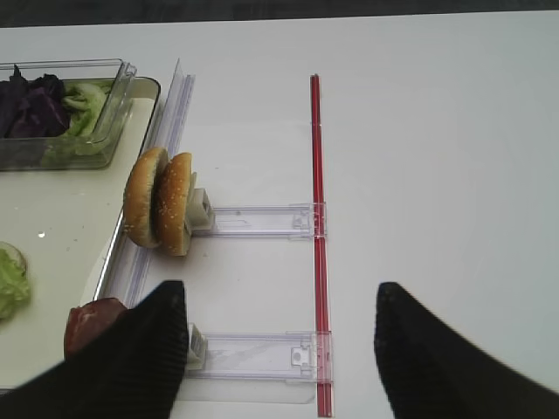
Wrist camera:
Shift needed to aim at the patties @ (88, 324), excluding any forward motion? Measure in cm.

left: 13.5cm, down: 12.0cm

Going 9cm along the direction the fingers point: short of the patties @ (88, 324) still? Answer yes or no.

yes

